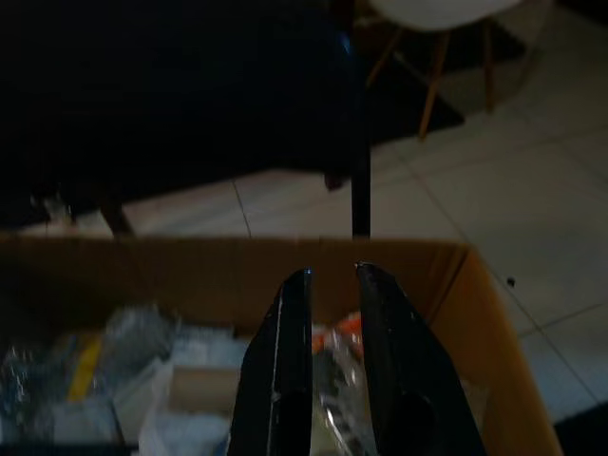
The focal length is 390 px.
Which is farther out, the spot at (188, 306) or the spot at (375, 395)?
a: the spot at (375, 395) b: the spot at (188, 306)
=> b
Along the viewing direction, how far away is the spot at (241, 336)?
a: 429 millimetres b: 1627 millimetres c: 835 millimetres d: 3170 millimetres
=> a
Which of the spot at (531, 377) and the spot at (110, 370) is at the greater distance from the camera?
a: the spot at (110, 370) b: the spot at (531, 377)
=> a
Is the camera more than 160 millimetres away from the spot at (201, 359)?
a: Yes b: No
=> a
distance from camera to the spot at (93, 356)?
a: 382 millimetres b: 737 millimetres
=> a
